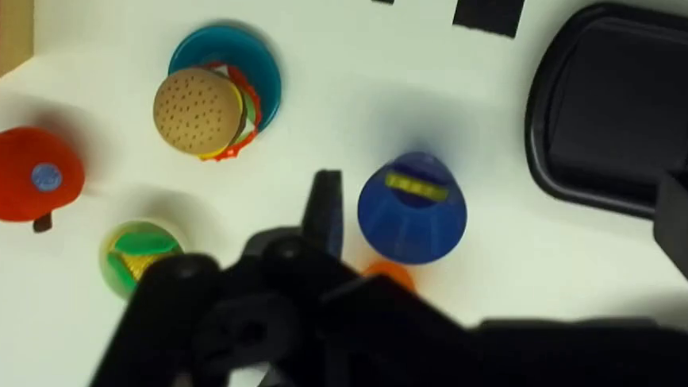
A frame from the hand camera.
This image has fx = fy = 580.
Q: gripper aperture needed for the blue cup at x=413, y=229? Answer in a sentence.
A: To grasp the blue cup at x=413, y=229, the gripper must open about 7.8 cm.
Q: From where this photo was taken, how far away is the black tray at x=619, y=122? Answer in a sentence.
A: From the look of it, the black tray at x=619, y=122 is 45.5 cm from the camera.
